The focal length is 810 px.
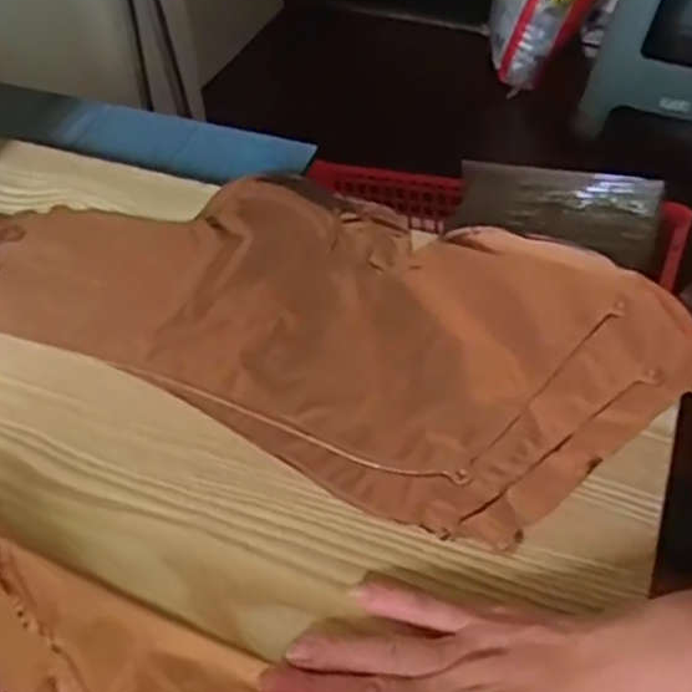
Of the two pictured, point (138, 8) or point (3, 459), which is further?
point (138, 8)

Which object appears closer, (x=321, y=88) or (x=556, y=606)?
(x=556, y=606)

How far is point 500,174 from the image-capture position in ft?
3.077

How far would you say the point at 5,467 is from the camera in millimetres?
436

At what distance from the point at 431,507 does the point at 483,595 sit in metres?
0.050

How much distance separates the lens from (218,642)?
37.1 centimetres

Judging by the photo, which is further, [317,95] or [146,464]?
[317,95]

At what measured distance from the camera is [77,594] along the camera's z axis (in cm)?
38.6

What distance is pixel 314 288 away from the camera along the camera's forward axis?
0.495 metres

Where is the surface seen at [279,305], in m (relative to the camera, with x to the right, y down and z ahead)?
(-0.041, -0.025, 0.494)

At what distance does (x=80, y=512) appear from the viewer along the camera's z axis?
416 mm

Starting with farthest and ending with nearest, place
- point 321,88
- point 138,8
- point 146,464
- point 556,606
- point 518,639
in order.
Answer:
point 321,88
point 138,8
point 146,464
point 556,606
point 518,639

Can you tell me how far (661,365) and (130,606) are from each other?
12.37 inches

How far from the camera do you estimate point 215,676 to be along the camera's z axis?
36.1cm

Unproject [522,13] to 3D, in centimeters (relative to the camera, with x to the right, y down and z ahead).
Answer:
(42.4, -80.5, 197.8)

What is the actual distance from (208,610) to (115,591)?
4.7 cm

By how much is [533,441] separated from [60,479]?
255 millimetres

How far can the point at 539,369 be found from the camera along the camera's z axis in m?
0.466

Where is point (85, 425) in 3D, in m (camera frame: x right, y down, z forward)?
(-0.148, 0.045, 0.452)

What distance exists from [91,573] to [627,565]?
0.850ft

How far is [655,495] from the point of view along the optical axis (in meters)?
0.417

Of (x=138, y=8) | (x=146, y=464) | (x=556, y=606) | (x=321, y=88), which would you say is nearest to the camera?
(x=556, y=606)

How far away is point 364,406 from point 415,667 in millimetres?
152
